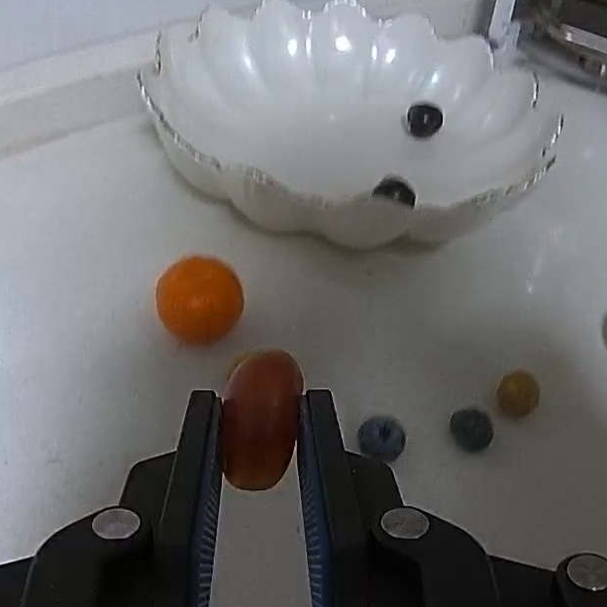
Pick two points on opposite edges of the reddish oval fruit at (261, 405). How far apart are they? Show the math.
True size ≈ 2.9 cm
Endpoints: (250, 491), (269, 350)
Apparent size = √((269 - 250)² + (491 - 350)²) = 142 px
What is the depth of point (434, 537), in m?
0.072
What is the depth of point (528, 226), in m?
0.392
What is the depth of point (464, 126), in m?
0.440
